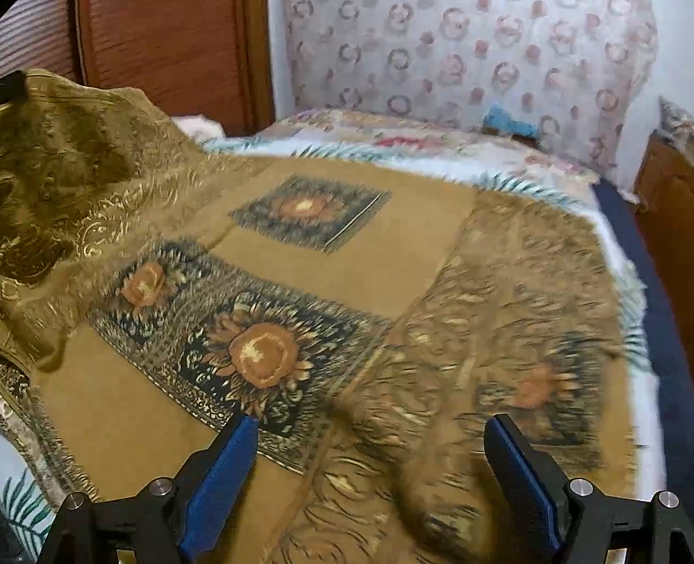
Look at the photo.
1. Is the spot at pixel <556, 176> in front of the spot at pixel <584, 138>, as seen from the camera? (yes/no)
yes
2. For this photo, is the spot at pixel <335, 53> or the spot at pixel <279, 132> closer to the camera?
the spot at pixel <279, 132>
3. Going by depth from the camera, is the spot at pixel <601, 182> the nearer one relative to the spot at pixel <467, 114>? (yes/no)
yes
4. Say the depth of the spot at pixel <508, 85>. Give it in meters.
1.6m
